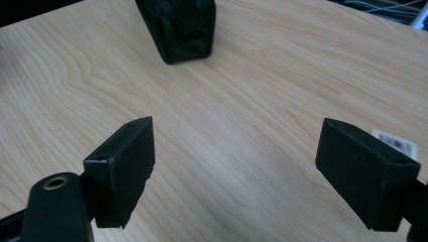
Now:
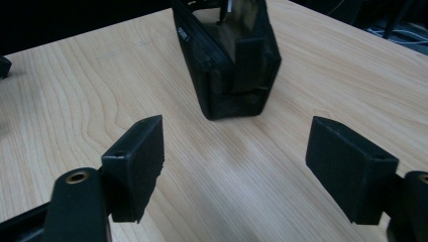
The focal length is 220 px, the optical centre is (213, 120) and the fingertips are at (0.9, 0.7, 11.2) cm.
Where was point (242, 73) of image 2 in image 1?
[185, 17]
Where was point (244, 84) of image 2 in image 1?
[188, 27]
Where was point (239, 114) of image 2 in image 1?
[192, 58]
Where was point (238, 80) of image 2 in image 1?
[183, 24]
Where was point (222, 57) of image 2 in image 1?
[168, 6]
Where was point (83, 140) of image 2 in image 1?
[65, 89]
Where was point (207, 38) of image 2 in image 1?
out of view
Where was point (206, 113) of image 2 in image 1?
[165, 59]
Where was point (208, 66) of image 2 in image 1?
[157, 13]
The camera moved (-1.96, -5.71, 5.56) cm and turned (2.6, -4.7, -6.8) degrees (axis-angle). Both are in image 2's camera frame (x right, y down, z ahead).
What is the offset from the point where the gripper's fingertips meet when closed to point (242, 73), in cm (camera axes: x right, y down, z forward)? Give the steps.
In image 1: (185, 17)
Lens distortion: small
Without the rotation = (185, 17) rotated by (-2.6, 4.7, 6.8) degrees = (215, 28)
Disparity in y = 28 - 73 = -45 px
Pixels from centre = 28 - 120 = -92 px
Depth = (focal length · move down - pixels from centre · move ahead) / disparity = (220 · (-5.71) - (-92) · 5.56) / (-45) = (-1256.2 - (-511.52)) / (-45) = -744.68 / (-45) = 16.5 cm
Right of the camera = (x - centre x) · depth / focal length = (242 - 213) · 16.5 / 220 = 2.2 cm
Down from the camera = (y - centre y) · depth / focal length = (73 - 120) · 16.5 / 220 = -3.5 cm
Offset = (right, down, depth) - fingertips = (2.2, -3.5, 16.5) - (0.9, 0.7, 11.2) = (1.3, -4.2, 5.3) cm
Would the fingertips close on that exact spot? no
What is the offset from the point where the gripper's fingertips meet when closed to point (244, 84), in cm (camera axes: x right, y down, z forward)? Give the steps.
In image 1: (188, 27)
Lens distortion: small
Without the rotation = (188, 27) rotated by (-2.6, 4.7, 6.8) degrees = (217, 38)
Disparity in y = 38 - 84 = -46 px
Pixels from centre = 38 - 120 = -82 px
Depth = (focal length · move down - pixels from centre · move ahead) / disparity = (220 · (-5.71) - (-82) · 5.56) / (-46) = (-1256.2 - (-455.92)) / (-46) = -800.28 / (-46) = 17.4 cm
Right of the camera = (x - centre x) · depth / focal length = (244 - 213) · 17.4 / 220 = 2.5 cm
Down from the camera = (y - centre y) · depth / focal length = (84 - 120) · 17.4 / 220 = -2.8 cm
Offset = (right, down, depth) - fingertips = (2.5, -2.8, 17.4) - (0.9, 0.7, 11.2) = (1.6, -3.5, 6.2) cm
Would the fingertips close on that exact spot? no
